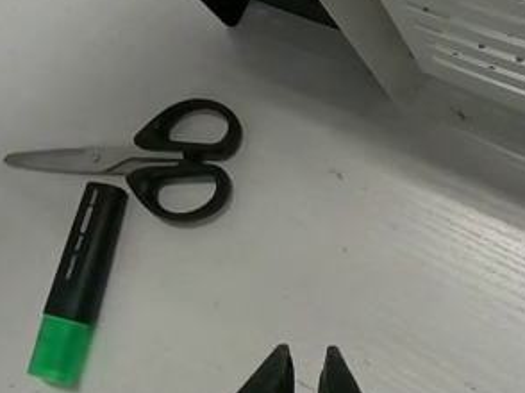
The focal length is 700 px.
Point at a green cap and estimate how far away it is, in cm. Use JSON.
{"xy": [61, 351], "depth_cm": 35.1}
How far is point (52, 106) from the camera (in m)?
0.404
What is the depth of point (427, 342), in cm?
29.6
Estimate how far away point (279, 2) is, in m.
0.339
